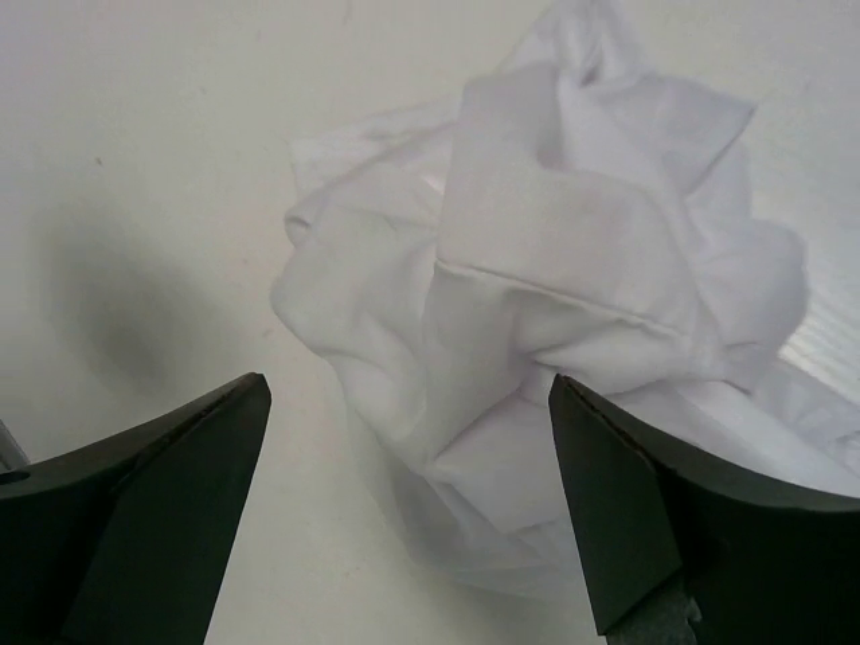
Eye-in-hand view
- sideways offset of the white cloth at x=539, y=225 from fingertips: Right 3.7 cm
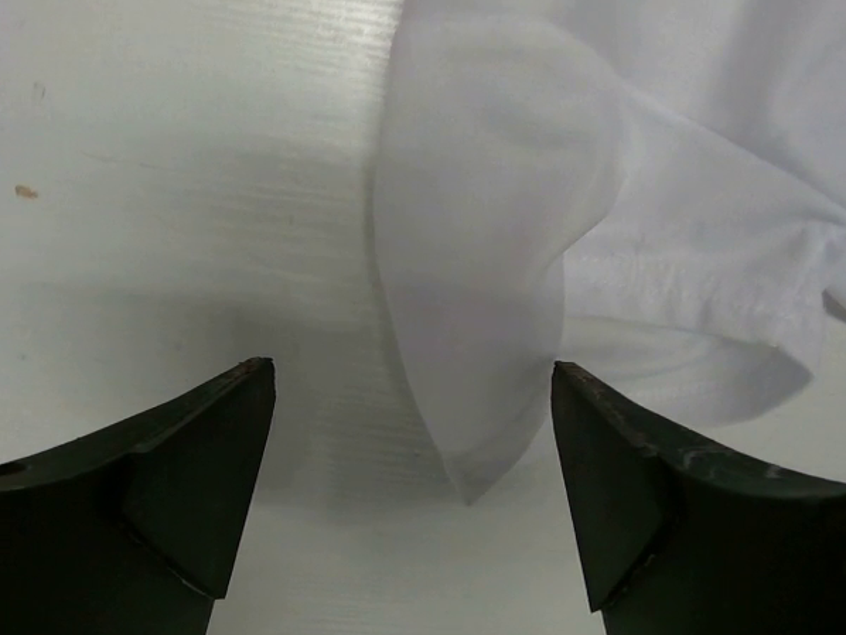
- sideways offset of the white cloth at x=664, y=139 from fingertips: Right 7.6 cm
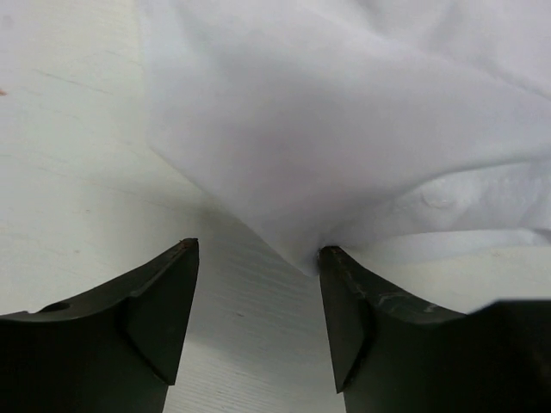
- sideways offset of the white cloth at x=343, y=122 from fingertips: Right 3.4 cm
